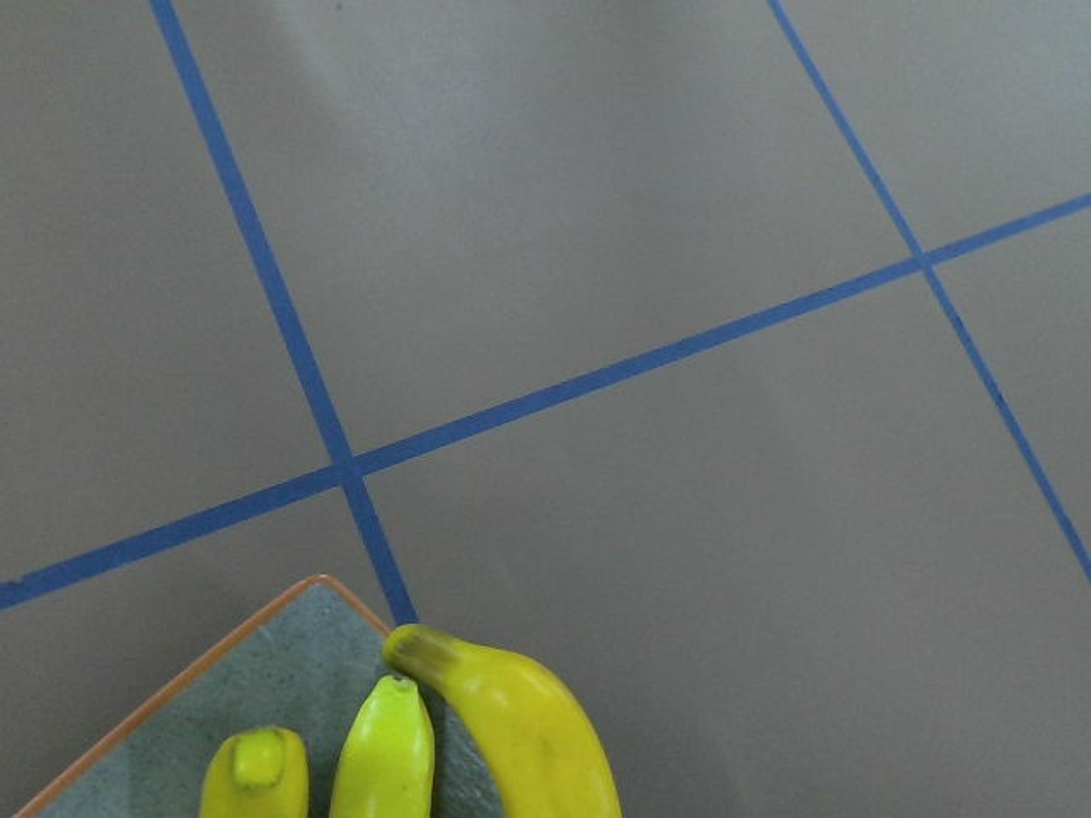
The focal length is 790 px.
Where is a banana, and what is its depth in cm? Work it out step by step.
Pixel: (532, 731)
Opposite edges: (478, 744), (560, 681)
Size in the image = sqrt((560 - 478)**2 + (744 - 681)**2) = 103 px
Actual size ~ 3.3 cm
Depth = focal length * actual size / size in the image = 790 * 3.3 / 103 = 25.3 cm
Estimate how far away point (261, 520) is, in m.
0.34
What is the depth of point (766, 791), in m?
0.38
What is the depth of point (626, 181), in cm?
46.3
